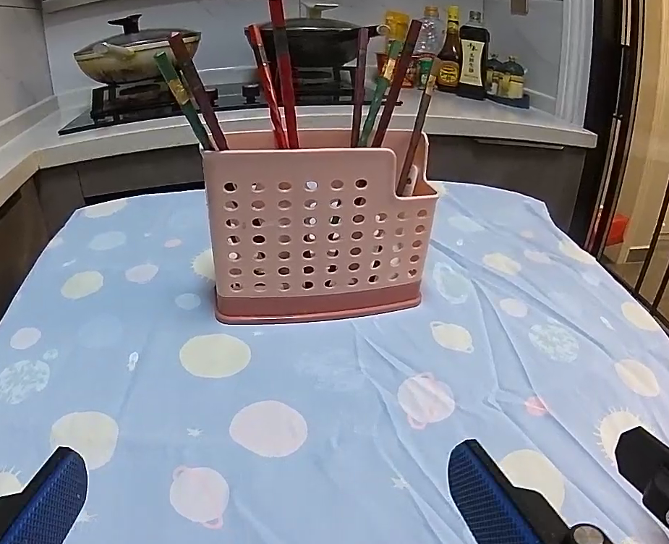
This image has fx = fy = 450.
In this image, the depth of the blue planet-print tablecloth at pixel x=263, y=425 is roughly 0.27 m.
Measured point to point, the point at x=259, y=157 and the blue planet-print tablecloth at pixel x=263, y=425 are 0.18 m apart.
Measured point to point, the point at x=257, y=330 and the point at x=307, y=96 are 0.79 m apart.
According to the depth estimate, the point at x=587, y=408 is 0.30 m from the camera.
